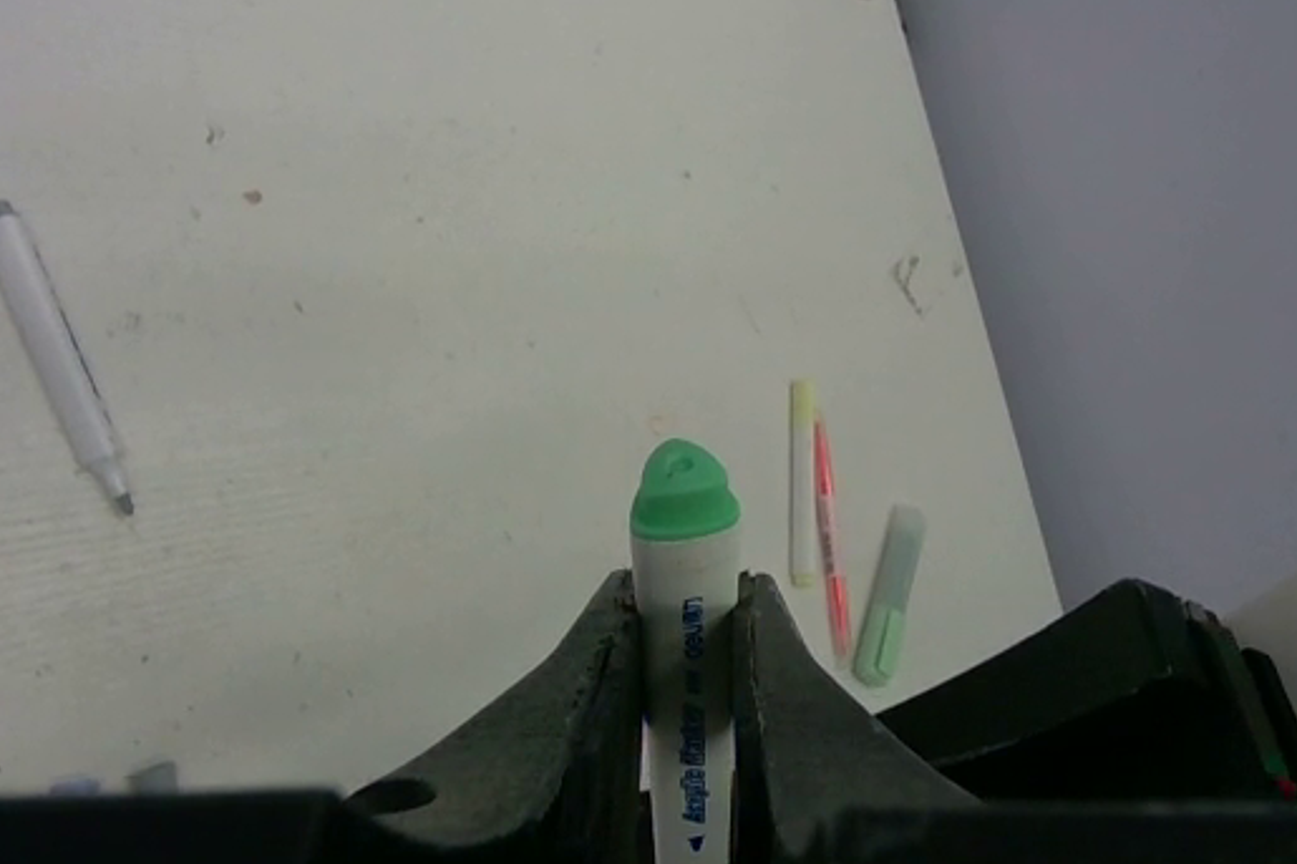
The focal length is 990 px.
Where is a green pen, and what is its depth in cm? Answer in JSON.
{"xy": [905, 532], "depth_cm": 63.1}
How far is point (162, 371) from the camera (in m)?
0.353
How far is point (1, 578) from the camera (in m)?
0.307
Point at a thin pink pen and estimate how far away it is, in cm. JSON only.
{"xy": [822, 437], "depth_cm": 59.8}
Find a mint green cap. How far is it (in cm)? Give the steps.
Position in the image: (681, 502)
Endpoints: (685, 442), (685, 537)
Apparent size = 537 - 442 = 95 px
Physical size ≈ 1.2 cm
Distance from the camera = focal length * physical size / apparent size = 990 * 1.2 / 95 = 12.5 cm
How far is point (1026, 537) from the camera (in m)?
0.745
